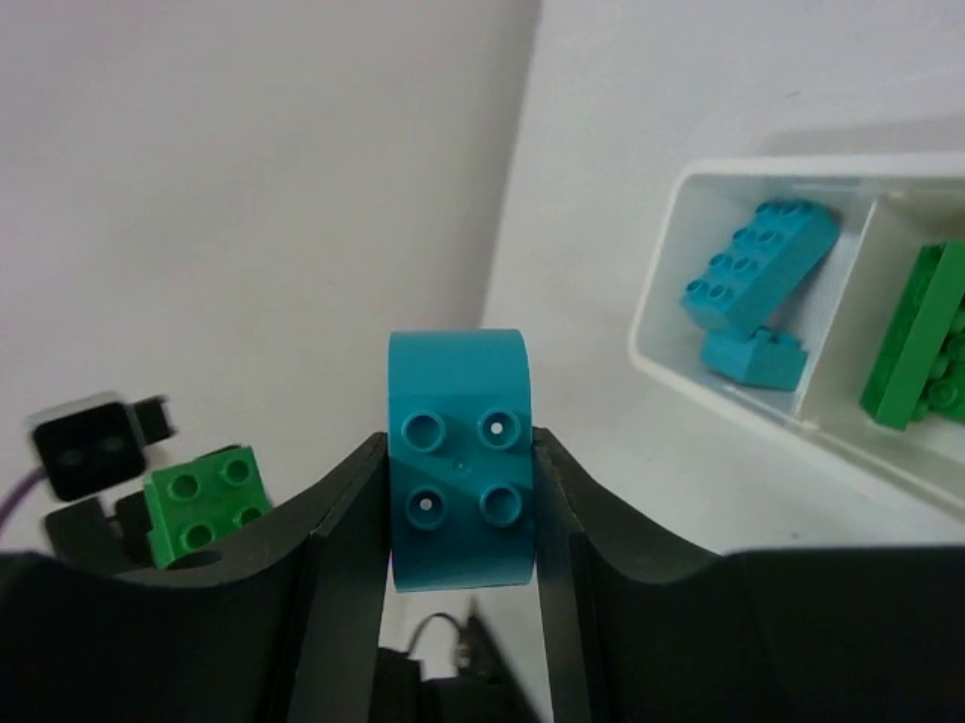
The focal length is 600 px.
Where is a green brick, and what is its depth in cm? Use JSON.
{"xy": [909, 360], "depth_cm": 19.3}
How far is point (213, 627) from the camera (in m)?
0.049
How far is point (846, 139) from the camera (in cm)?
26.2
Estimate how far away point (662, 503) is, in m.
0.346
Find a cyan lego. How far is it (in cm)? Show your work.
Position in the image: (460, 414)
Edge pixels: (457, 332), (464, 586)
Size in pixels = √((464 − 457)² + (586 − 332)²) = 254 px
Physical size ≈ 5.8 cm
Distance = focal length × physical size / size in pixels = 600 × 5.8 / 254 = 13.7 cm
